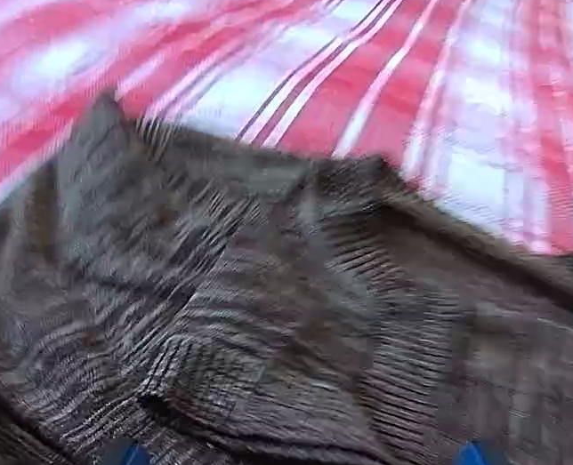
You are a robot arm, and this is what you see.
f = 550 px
Please tell me the depth of the spot at (x=35, y=172) as seen from the camera. Give it in centimeters.
Answer:
29.4cm
Is it the case that the spot at (x=509, y=178) is closer to the camera than the spot at (x=183, y=314)? Answer yes or no.
Answer:
no
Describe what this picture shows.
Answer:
A rumpled dark grey-brown knitted garment lies on a red, pink and white striped cloth, with two blue tips showing at the bottom edge.
Give me the depth of the spot at (x=328, y=332). Give it in centimeters.
Answer:
22.4cm
Are the camera and the spot @ (x=259, y=403) less than 50cm apart? Answer yes or no.
Answer:
yes
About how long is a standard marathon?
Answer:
A standard marathon is about 42.2 kilometres long.
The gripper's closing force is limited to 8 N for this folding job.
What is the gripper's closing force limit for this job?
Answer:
The closing force limit is 8 N.
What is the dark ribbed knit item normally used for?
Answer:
It looks like a piece of knitwear, which is normally worn to keep warm.
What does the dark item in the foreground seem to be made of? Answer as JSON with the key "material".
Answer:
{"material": "knitted fabric"}
